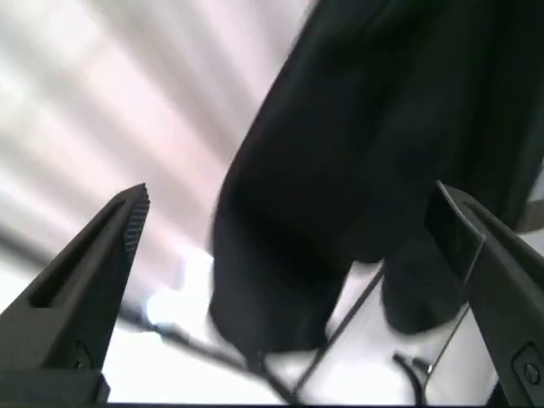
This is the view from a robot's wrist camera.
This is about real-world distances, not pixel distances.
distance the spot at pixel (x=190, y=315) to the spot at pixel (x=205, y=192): 45cm
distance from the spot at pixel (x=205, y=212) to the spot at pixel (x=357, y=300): 60cm
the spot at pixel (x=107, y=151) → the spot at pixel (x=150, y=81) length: 24cm
